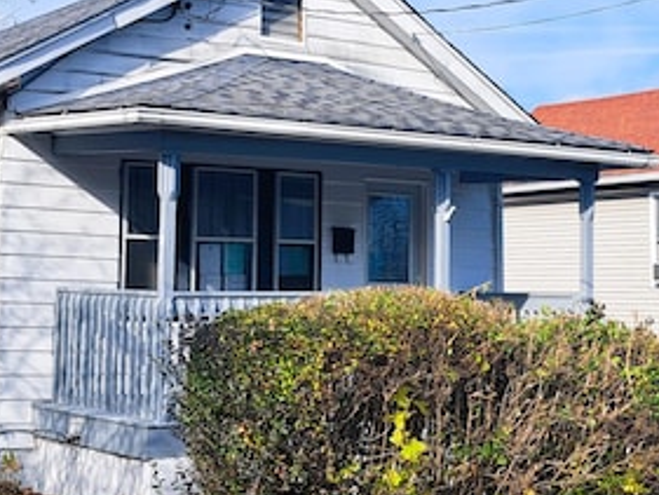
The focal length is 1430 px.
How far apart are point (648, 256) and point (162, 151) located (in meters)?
13.6

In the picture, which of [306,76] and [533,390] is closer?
[533,390]

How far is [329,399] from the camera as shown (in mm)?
6370

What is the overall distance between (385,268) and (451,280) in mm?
882

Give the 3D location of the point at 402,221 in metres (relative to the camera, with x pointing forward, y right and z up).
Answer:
(16.17, 0.82, 0.29)

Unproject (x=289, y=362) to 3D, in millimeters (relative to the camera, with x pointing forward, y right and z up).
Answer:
(6486, -180, -518)

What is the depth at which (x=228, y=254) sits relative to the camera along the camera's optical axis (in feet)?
47.4

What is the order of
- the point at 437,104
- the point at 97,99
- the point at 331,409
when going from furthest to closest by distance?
the point at 437,104 > the point at 97,99 > the point at 331,409

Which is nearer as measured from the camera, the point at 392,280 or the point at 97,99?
the point at 97,99

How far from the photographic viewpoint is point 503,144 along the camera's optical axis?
1423 cm

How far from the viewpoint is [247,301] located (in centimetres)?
1209

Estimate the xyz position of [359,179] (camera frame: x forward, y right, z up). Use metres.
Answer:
(15.52, 0.33, 0.74)

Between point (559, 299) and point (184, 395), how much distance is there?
940 cm

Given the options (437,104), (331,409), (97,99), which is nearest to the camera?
(331,409)

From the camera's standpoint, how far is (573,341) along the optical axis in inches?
277

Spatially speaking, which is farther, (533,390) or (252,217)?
(252,217)

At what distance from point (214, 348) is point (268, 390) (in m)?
0.61

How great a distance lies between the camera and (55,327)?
43.4 ft

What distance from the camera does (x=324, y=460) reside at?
6431 millimetres

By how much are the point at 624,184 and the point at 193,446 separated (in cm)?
1800

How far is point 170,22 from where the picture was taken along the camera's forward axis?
48.0 feet

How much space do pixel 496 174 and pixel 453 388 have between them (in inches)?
355

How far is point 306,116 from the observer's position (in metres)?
12.9
